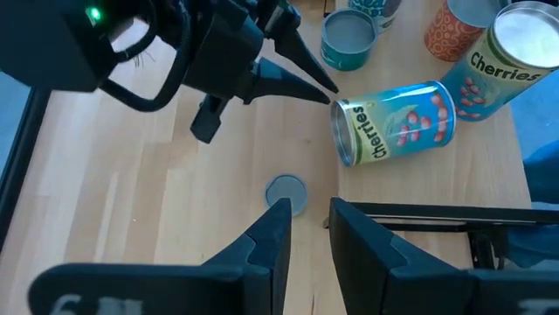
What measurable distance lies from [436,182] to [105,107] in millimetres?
546

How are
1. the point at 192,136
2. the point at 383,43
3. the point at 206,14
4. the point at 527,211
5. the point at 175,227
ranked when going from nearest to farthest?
the point at 206,14 < the point at 527,211 < the point at 383,43 < the point at 175,227 < the point at 192,136

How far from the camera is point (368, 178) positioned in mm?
303

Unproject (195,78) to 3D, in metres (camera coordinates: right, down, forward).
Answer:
(-0.055, -0.052, 0.180)

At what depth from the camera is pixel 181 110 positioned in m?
0.506

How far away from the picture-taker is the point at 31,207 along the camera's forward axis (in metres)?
0.458

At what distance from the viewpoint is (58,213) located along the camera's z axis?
1.488 feet

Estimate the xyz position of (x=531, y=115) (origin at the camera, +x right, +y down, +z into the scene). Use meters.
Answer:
(1.149, -0.204, 1.289)

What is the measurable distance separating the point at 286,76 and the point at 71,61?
0.511ft

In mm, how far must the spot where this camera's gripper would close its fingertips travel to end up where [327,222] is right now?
333

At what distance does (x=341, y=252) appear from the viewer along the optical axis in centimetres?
8.8

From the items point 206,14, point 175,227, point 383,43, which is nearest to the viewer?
point 206,14

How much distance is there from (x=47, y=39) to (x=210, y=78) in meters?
0.083

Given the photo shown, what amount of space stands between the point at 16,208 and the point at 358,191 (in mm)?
542

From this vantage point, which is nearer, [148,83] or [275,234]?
[275,234]

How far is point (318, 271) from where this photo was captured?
0.415 m

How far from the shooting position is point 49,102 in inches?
20.51

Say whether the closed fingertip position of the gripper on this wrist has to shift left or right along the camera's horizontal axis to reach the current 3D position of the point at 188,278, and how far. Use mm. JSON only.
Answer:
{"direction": "left", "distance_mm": 22}

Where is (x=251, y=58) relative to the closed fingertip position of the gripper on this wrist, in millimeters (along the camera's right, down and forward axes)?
(-29, -82, 66)

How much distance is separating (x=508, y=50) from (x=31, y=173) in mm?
673

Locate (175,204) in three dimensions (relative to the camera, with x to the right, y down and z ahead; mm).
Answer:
(-170, 71, 453)

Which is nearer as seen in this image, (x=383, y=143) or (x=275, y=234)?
(x=275, y=234)

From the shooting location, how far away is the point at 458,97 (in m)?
0.300

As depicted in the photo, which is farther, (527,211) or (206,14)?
(527,211)

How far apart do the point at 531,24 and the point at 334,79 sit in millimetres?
184

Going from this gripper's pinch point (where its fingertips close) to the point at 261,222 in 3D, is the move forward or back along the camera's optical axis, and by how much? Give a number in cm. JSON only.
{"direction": "back", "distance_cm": 2.9}

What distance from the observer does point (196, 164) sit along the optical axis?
473 millimetres
